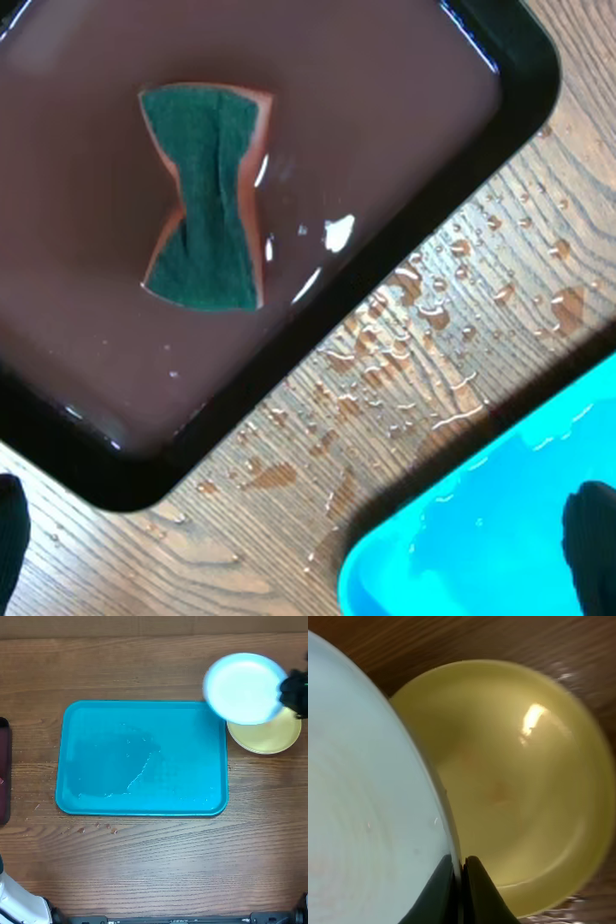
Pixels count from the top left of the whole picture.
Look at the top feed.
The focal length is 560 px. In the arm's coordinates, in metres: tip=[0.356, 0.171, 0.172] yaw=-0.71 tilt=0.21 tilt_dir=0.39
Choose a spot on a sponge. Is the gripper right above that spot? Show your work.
Sponge: pixel (204, 196)
Spot straight below the gripper: (262, 294)
Offset right in the image ≈ -0.024 m
Offset up in the image ≈ 0.042 m
Image right, in the arm's axes = (cos(yaw), sin(yaw)) = (cos(-0.71), sin(-0.71)) = (0.758, -0.652)
Image up, in the arm's axes = (-sin(yaw), cos(yaw)) = (0.652, 0.758)
Move = offset right × image right + offset up × image up = -0.024 × (0.758, -0.652) + 0.042 × (0.652, 0.758) = (0.009, 0.047) m
Target = tip + move = (0.356, 0.171) + (0.009, 0.047) = (0.365, 0.218) m
Length of the move = √(0.009² + 0.047²) = 0.048 m
Lined up (within 0.02 m)? 0.048 ≥ 0.02, so no
